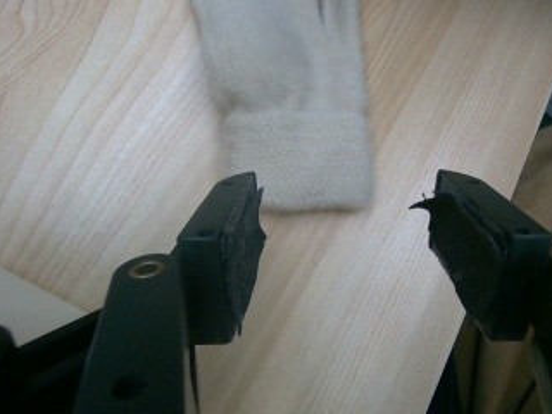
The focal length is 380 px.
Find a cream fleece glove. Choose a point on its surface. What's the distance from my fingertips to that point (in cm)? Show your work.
Where the fingertips would meet: at (354, 213), depth ≈ 11.2 cm
Cream fleece glove: at (283, 57), depth ≈ 19.8 cm
Ahead = object depth − fingertip depth = 19.8 − 11.2 = 8.6 cm
Right of the fingertips ≈ -3.0 cm
Down from the fingertips ≈ -8.1 cm
Straight-line distance = √(ahead² + right² + down²) = √(8.6² + (-3.0)² + (-8.1)²) = 12.2 cm
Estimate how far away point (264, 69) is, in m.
0.192
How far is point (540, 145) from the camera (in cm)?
27.8
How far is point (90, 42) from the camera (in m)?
0.197
